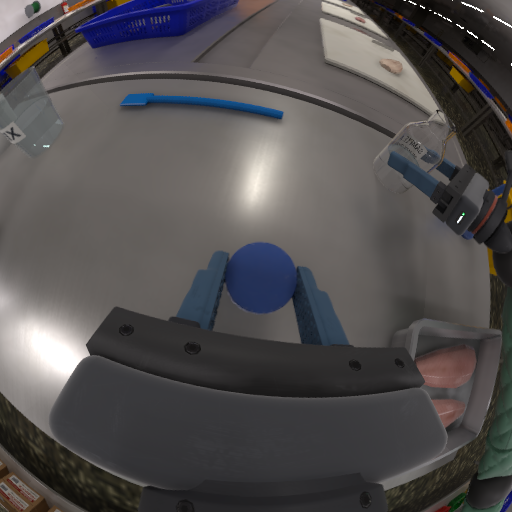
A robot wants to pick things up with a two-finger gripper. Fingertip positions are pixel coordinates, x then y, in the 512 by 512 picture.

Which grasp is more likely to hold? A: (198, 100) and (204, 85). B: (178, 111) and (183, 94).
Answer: B

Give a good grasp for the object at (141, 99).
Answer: [[190, 114], [200, 93]]

